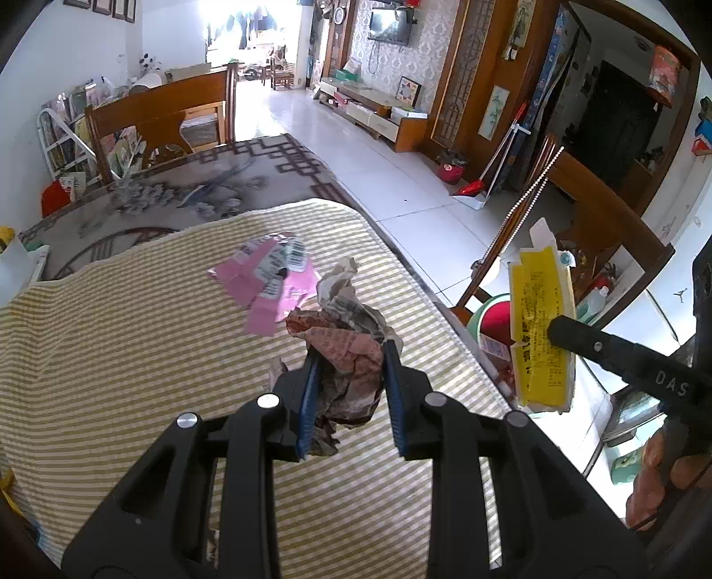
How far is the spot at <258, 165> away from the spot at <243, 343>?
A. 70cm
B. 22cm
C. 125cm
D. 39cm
D.
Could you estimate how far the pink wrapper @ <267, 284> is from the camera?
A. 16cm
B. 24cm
B.
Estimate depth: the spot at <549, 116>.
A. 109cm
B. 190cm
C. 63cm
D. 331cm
B.
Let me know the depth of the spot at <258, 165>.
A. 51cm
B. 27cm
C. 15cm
A.
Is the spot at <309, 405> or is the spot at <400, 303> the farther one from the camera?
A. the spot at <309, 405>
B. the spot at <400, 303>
B.
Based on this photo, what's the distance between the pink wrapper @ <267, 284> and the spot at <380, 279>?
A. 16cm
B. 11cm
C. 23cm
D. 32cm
A.
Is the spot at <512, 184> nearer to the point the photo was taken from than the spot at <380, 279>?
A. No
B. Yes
A.
